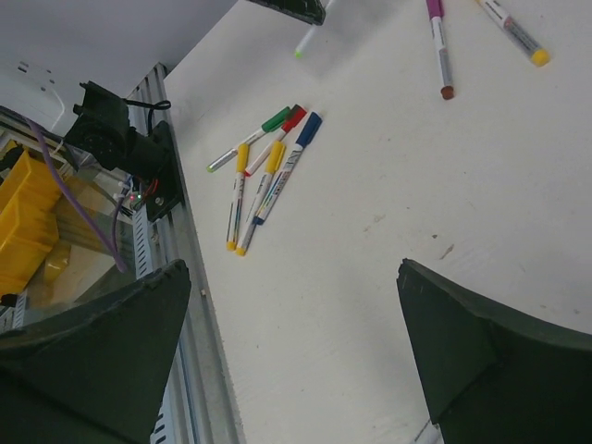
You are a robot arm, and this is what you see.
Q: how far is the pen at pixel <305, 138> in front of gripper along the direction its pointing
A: Estimated 24.7 centimeters.
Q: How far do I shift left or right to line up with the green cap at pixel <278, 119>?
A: Close to 2.2 centimeters left.
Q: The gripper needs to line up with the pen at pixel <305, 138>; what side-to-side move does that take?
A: Around 1.0 centimeters right.
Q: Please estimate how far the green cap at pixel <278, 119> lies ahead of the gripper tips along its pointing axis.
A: Around 29.5 centimeters to go.
